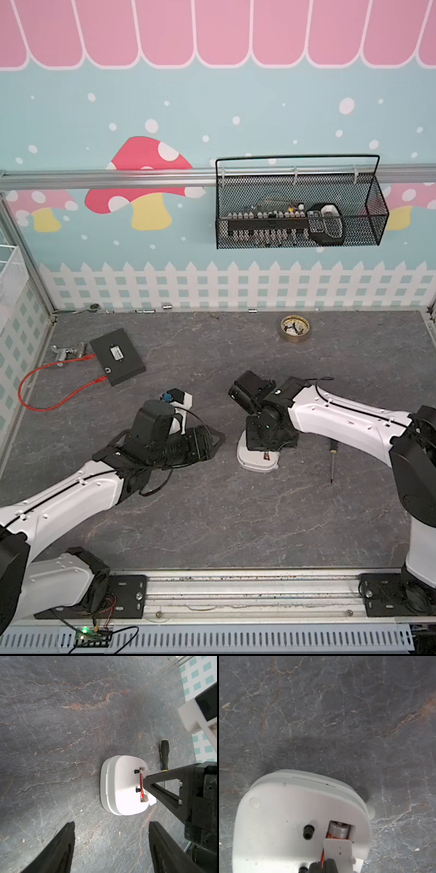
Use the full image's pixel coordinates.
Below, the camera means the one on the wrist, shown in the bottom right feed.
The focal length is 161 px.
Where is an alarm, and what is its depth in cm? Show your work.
Position in the image: (274, 843)
Edge pixels: (234, 829), (368, 854)
Size in pixels = sqrt((368 - 234)^2 + (854 - 829)^2) = 136 px
Real size ≈ 8.7 cm
Distance = focal length * real size / size in pixels = 161 * 8.7 / 136 = 10.3 cm
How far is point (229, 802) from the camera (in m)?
0.140
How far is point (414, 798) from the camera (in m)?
0.134
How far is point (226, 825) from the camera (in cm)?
14.5
